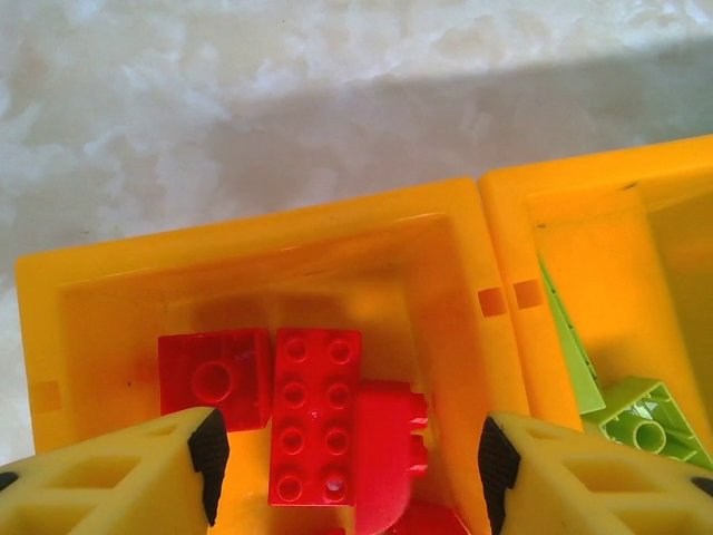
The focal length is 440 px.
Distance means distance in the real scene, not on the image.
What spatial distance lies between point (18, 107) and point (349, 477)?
8.18 inches

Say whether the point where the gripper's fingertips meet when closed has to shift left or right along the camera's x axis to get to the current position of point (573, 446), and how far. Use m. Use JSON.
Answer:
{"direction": "right", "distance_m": 0.037}

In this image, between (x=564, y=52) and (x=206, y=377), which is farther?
(x=564, y=52)

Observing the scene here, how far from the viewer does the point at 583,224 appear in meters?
0.19

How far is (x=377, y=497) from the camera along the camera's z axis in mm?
145

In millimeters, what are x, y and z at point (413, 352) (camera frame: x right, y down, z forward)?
(27, 34, 184)

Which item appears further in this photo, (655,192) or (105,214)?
(105,214)

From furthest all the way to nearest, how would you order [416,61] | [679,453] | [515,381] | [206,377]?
[416,61] > [679,453] > [206,377] > [515,381]

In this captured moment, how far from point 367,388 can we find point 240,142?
120mm

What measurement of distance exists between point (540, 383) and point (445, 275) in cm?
3.8

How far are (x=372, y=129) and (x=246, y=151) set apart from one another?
0.06 meters

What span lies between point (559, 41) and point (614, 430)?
0.592 ft

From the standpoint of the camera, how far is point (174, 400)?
0.14 m

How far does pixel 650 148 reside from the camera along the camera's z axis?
123 mm

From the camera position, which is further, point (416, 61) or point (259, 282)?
point (416, 61)

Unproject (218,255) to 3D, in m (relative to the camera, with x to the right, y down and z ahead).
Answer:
(-0.033, -0.004, 0.112)

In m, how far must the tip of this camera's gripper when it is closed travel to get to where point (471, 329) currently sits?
0.04

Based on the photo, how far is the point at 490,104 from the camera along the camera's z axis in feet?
0.68

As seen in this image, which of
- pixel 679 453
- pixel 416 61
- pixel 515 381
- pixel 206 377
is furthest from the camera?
pixel 416 61

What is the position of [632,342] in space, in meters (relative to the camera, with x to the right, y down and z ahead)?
(0.126, 0.032, 0.193)

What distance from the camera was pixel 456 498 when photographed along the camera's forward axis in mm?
159

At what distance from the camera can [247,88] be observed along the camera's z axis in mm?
199

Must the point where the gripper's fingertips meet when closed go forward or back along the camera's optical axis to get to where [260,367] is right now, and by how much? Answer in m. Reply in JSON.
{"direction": "forward", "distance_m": 0.049}

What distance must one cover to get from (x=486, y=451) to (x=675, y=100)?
0.715 feet

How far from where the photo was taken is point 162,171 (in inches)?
7.50

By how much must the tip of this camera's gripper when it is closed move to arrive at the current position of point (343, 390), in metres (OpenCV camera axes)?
(-0.003, 0.009, 0.066)

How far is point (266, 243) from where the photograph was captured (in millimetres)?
113
